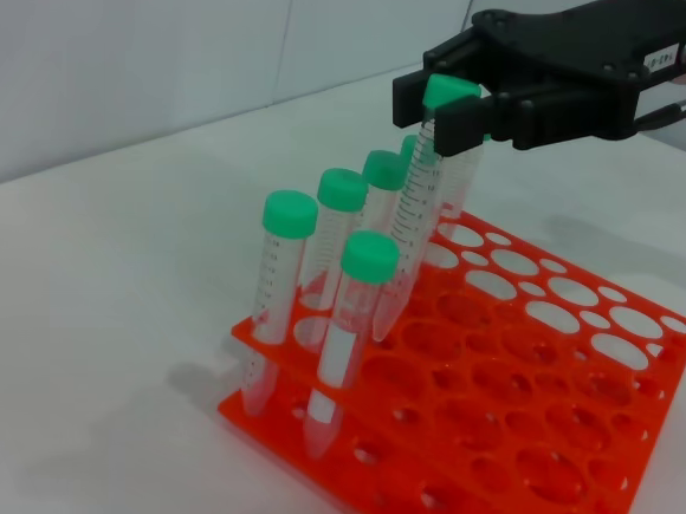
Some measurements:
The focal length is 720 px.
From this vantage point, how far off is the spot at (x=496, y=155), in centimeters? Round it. about 68 centimeters
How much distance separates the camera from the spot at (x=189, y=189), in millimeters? about 478 millimeters
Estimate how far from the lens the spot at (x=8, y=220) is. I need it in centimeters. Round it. about 40 centimeters
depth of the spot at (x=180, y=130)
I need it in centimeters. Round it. about 56 centimeters
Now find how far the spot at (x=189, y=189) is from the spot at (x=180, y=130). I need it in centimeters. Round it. about 10 centimeters
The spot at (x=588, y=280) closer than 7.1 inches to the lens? no
